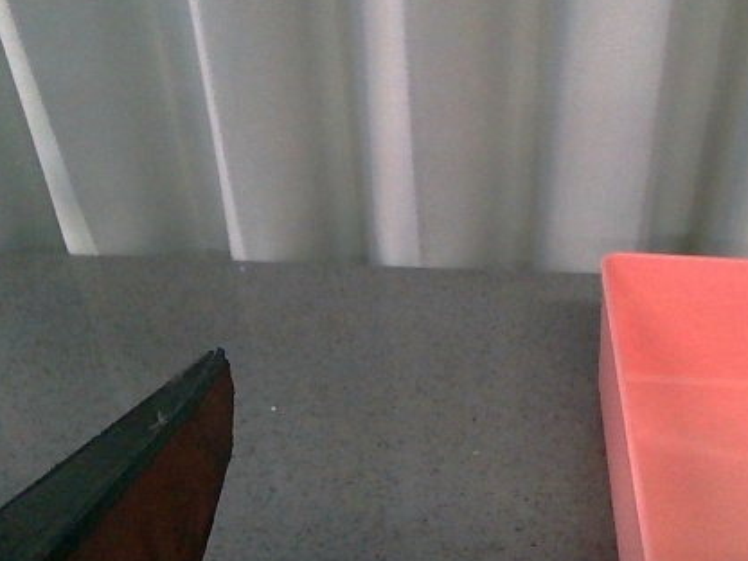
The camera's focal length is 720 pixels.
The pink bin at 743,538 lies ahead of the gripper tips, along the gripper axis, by 19.2 cm.
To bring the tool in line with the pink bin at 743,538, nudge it right.
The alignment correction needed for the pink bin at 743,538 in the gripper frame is 16.0 cm to the right and 30.7 cm down.
